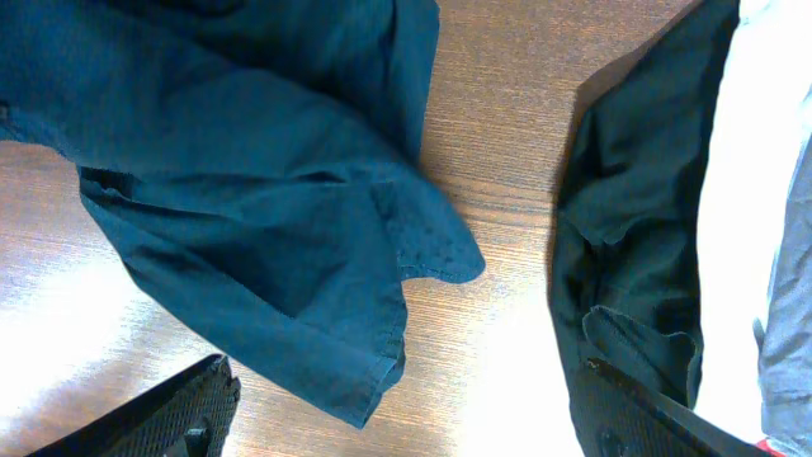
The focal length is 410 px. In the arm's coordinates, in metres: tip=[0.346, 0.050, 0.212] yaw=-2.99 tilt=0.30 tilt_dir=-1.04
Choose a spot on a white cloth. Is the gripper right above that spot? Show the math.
White cloth: at (756, 137)
Going straight down, the gripper lands at: (436, 237)
Error right in the picture ≈ 0.196 m
Error up in the picture ≈ 0.067 m
Picture right, in the arm's axes = (cos(yaw), sin(yaw)) = (cos(-2.99), sin(-2.99)) = (-0.989, -0.151)
Picture up, in the arm's axes = (-sin(yaw), cos(yaw)) = (0.151, -0.989)
Move = error right × picture right + error up × picture up = 0.196 × (-0.989, -0.151) + 0.067 × (0.151, -0.989) = (-0.184, -0.096) m
Target = tip + move = (0.346, 0.050) + (-0.184, -0.096) = (0.162, -0.046) m
Length of the move = √((-0.184)² + (-0.096)²) = 0.208 m
Lined up (within 0.02 m)? 0.208 ≥ 0.02, so no
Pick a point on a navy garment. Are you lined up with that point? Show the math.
Navy garment: at (230, 109)
Going straight down, the gripper lands at: (436, 237)
Error right in the picture ≈ -0.127 m
Error up in the picture ≈ 0.083 m
Picture right, in the arm's axes = (cos(yaw), sin(yaw)) = (cos(-2.99), sin(-2.99)) = (-0.989, -0.151)
Picture up, in the arm's axes = (-sin(yaw), cos(yaw)) = (0.151, -0.989)
Move = error right × picture right + error up × picture up = -0.127 × (-0.989, -0.151) + 0.083 × (0.151, -0.989) = (0.138, -0.063) m
Target = tip + move = (0.346, 0.050) + (0.138, -0.063) = (0.484, -0.013) m
Length of the move = √(0.138² + (-0.063)²) = 0.152 m
Lined up (within 0.02 m)? 0.152 ≥ 0.02, so no
